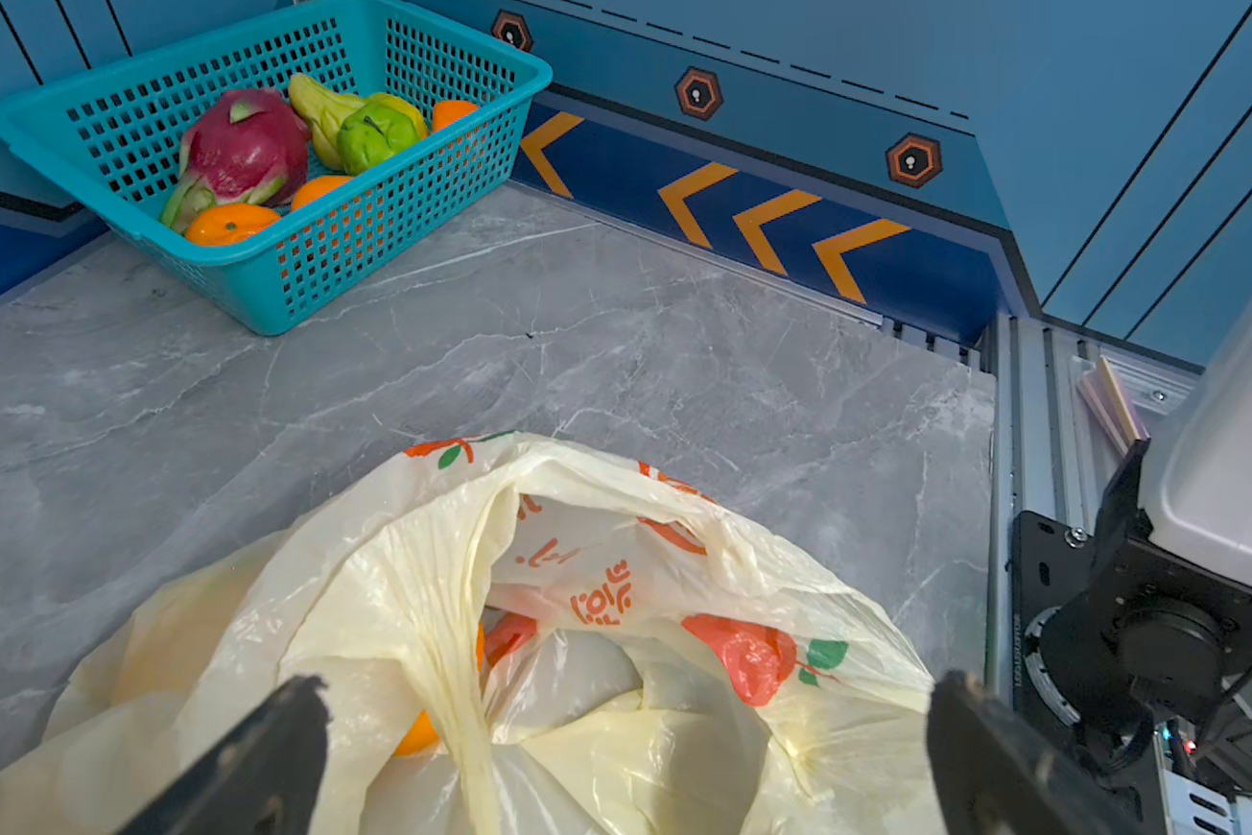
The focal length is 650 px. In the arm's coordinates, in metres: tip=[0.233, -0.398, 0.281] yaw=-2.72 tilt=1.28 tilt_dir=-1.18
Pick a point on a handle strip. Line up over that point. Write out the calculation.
Handle strip: at (468, 677)
Going straight down, the gripper lands: below the picture
Gap right in the picture ≈ -0.038 m
Gap up in the picture ≈ 0.050 m
Picture right, in the arm's axes = (cos(yaw), sin(yaw)) = (cos(-2.72), sin(-2.72)) = (-0.912, -0.409)
Picture up, in the arm's axes = (-sin(yaw), cos(yaw)) = (0.409, -0.912)
Move = gap right × picture right + gap up × picture up = -0.038 × (-0.912, -0.409) + 0.050 × (0.409, -0.912) = (0.055, -0.030) m
Target = tip + move = (0.233, -0.398) + (0.055, -0.030) = (0.288, -0.428) m
Distance to move = √(0.055² + (-0.030)²) = 0.063 m
Lined up before moving (within 0.02 m)? 0.063 ≥ 0.02, so no
